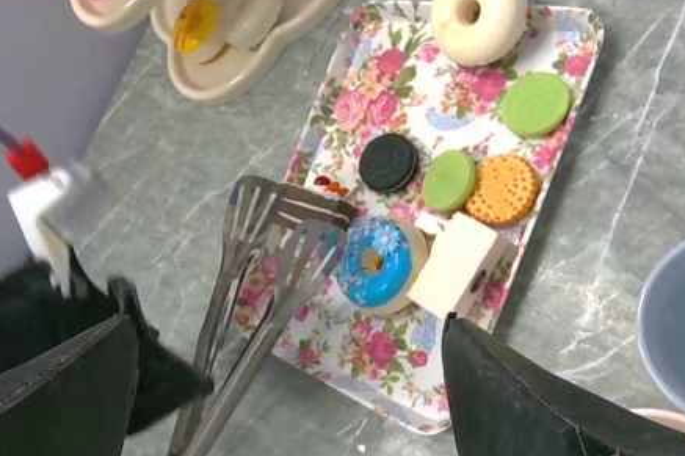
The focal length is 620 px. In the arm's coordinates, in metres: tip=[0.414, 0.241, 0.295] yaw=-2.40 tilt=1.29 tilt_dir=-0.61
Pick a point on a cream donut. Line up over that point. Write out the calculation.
Cream donut: at (482, 2)
Spot straight below the gripper: (584, 413)
Error right in the picture ≈ -0.015 m
Error up in the picture ≈ 0.262 m
Picture right, in the arm's axes = (cos(yaw), sin(yaw)) = (cos(-2.40), sin(-2.40)) = (-0.737, -0.675)
Picture up, in the arm's axes = (-sin(yaw), cos(yaw)) = (0.675, -0.737)
Move = error right * picture right + error up * picture up = -0.015 * (-0.737, -0.675) + 0.262 * (0.675, -0.737) = (0.188, -0.183) m
New position = tip + move = (0.414, 0.241) + (0.188, -0.183) = (0.602, 0.058) m
Distance to move = sqrt(0.188^2 + (-0.183)^2) = 0.262 m
Lined up to begin with (within 0.02 m)? 0.262 >= 0.02, so no
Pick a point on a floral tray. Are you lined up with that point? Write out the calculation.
Floral tray: at (387, 83)
Spot straight below the gripper: (584, 413)
Error right in the picture ≈ -0.111 m
Error up in the picture ≈ 0.261 m
Picture right, in the arm's axes = (cos(yaw), sin(yaw)) = (cos(-2.40), sin(-2.40)) = (-0.737, -0.675)
Picture up, in the arm's axes = (-sin(yaw), cos(yaw)) = (0.675, -0.737)
Move = error right * picture right + error up * picture up = -0.111 * (-0.737, -0.675) + 0.261 * (0.675, -0.737) = (0.258, -0.117) m
New position = tip + move = (0.414, 0.241) + (0.258, -0.117) = (0.672, 0.124) m
Distance to move = sqrt(0.258^2 + (-0.117)^2) = 0.283 m
Lined up (within 0.02 m)? 0.283 >= 0.02, so no
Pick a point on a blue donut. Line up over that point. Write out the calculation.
Blue donut: at (378, 264)
Spot straight below the gripper: (584, 413)
Error right in the picture ≈ -0.110 m
Error up in the picture ≈ 0.102 m
Picture right, in the arm's axes = (cos(yaw), sin(yaw)) = (cos(-2.40), sin(-2.40)) = (-0.737, -0.675)
Picture up, in the arm's axes = (-sin(yaw), cos(yaw)) = (0.675, -0.737)
Move = error right * picture right + error up * picture up = -0.110 * (-0.737, -0.675) + 0.102 * (0.675, -0.737) = (0.150, -0.001) m
New position = tip + move = (0.414, 0.241) + (0.150, -0.001) = (0.564, 0.240) m
Distance to move = sqrt(0.150^2 + (-0.001)^2) = 0.150 m
Lined up to begin with (within 0.02 m)? 0.150 >= 0.02, so no
